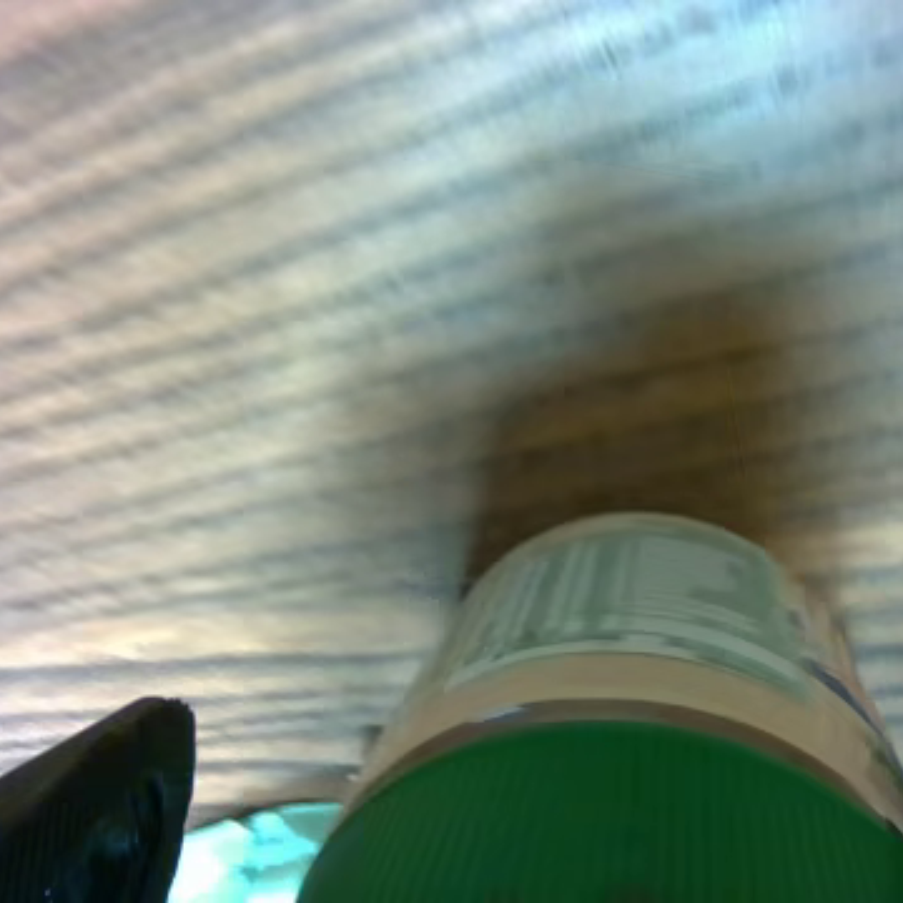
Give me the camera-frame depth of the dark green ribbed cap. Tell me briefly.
Looks like 6.3 centimeters.
